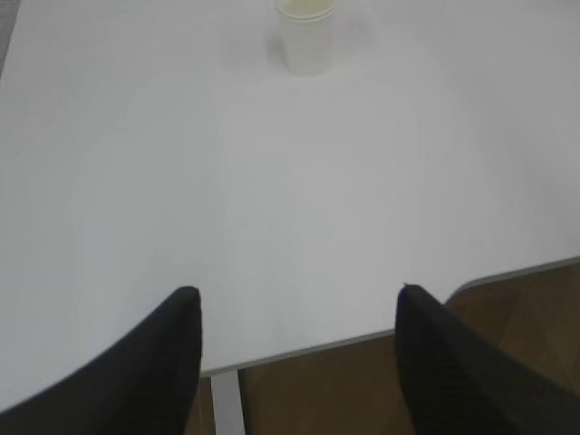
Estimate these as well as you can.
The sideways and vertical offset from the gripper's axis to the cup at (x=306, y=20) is 0.01 m right and 0.08 m up.
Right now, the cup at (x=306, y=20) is 0.40 m from the gripper tips.
